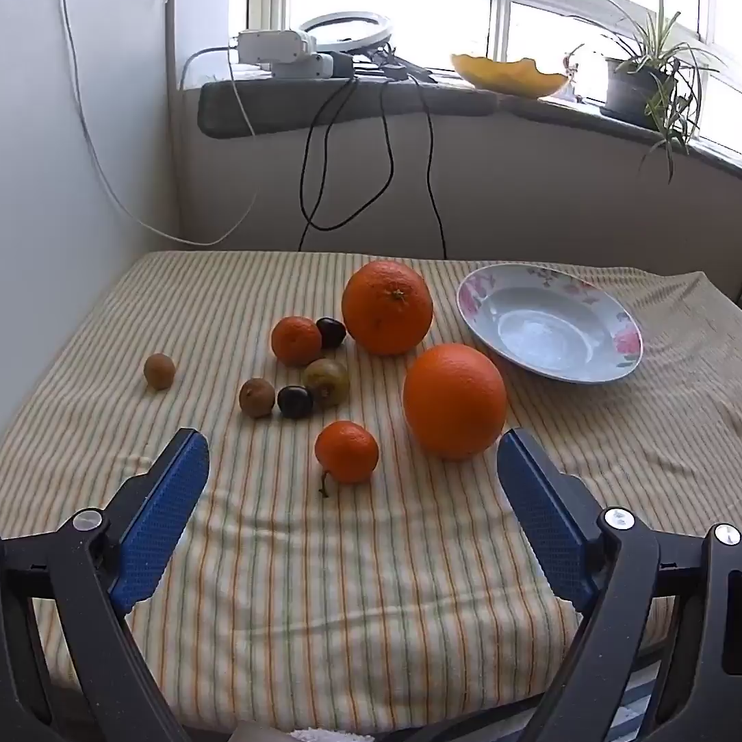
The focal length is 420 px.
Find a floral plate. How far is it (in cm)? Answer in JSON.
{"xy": [557, 326], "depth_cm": 37.5}
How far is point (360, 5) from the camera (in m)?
1.041
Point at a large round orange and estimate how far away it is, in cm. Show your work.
Position in the image: (454, 391)
Edges: (454, 343), (454, 459)
Size in the image = 459 − 343 = 116 px
Physical size ≈ 7.0 cm
Depth = focal length × physical size ÷ size in the image = 420 × 7.0 ÷ 116 = 25.3 cm
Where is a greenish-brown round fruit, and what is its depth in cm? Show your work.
Position in the image: (325, 378)
Edges: (321, 358), (331, 406)
Size in the image = √((331 − 321)² + (406 − 358)²) = 49 px
Physical size ≈ 3.4 cm
Depth = focal length × physical size ÷ size in the image = 420 × 3.4 ÷ 49 = 29.1 cm
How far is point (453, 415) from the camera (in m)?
0.228
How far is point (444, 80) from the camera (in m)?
0.605
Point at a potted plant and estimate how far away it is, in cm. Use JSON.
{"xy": [656, 88], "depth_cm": 44.8}
